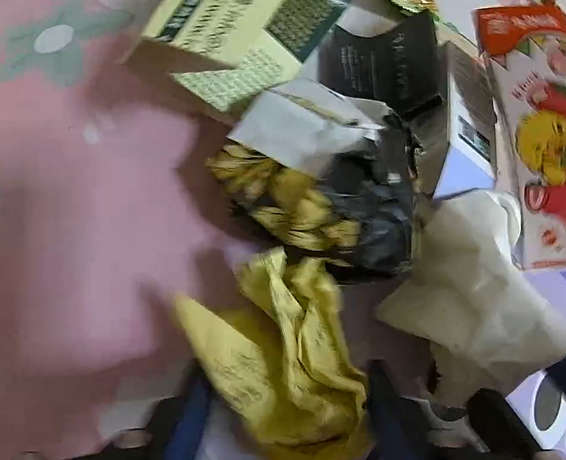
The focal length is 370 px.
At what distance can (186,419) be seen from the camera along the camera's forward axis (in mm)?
88

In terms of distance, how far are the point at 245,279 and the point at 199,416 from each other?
4.8cm

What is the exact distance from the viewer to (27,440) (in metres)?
0.096

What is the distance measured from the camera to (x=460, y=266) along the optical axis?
12.0cm

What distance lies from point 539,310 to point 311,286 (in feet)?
0.262

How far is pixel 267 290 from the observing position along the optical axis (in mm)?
118

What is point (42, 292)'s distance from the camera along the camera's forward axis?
11.5 cm

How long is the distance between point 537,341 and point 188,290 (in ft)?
0.416

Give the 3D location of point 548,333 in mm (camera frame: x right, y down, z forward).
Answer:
(89, 32, 96)

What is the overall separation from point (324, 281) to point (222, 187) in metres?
0.058

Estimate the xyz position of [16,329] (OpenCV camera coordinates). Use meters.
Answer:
(-0.101, 0.034, 0.108)

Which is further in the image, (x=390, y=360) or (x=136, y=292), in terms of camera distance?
(x=390, y=360)

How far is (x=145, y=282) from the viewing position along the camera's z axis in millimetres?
128

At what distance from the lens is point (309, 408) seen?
0.108 meters

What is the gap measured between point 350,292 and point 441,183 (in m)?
0.059

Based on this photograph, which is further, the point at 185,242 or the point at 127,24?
the point at 127,24

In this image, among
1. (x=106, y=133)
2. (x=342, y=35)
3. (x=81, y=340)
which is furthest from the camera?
(x=342, y=35)

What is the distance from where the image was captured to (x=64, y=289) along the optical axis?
0.118 meters

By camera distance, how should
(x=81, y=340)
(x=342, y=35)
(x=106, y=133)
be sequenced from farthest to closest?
(x=342, y=35) → (x=106, y=133) → (x=81, y=340)

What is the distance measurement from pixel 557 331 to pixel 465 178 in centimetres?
6.7

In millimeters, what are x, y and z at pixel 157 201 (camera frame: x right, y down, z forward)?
(-49, -12, 138)

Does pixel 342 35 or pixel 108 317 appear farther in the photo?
pixel 342 35

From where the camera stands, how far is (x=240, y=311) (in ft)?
0.423
